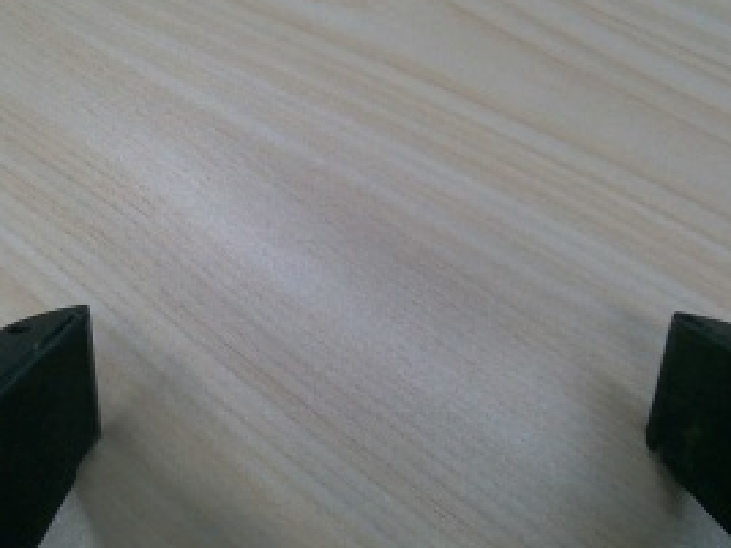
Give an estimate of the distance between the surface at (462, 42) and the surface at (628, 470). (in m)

0.100 meters

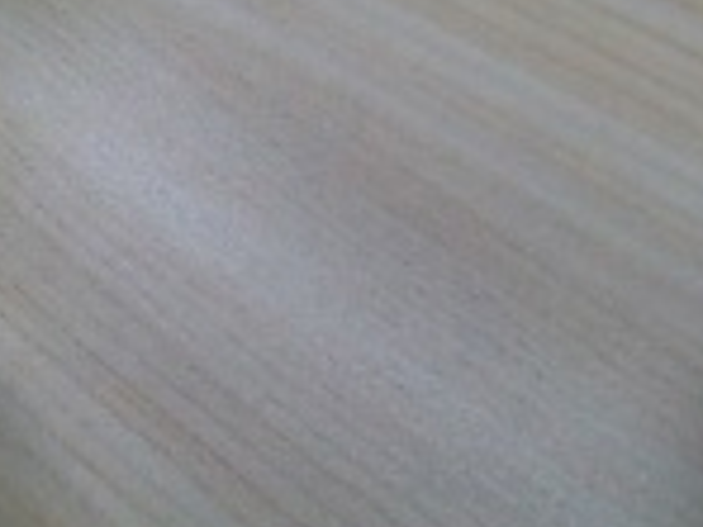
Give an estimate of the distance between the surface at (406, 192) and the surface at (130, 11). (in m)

0.041 meters

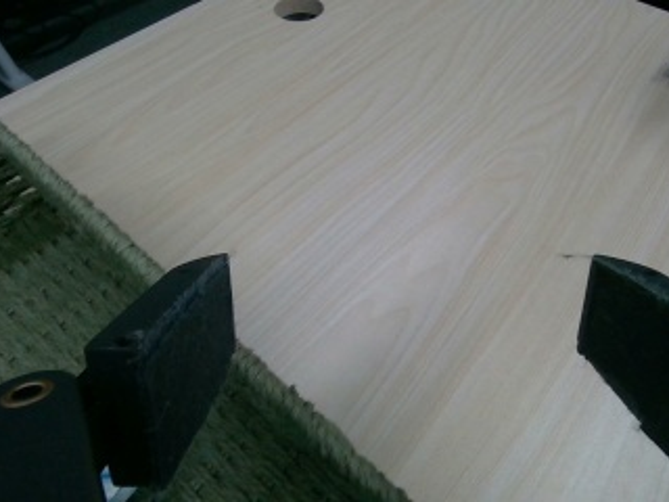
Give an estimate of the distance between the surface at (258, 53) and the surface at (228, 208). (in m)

0.181 meters

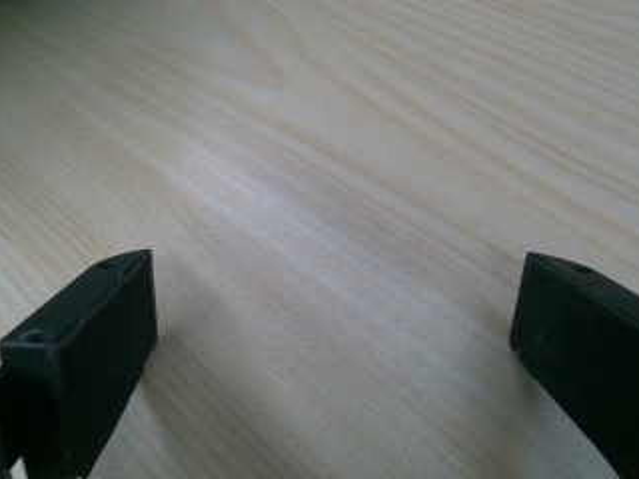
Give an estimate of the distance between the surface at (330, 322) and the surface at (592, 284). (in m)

0.053 meters

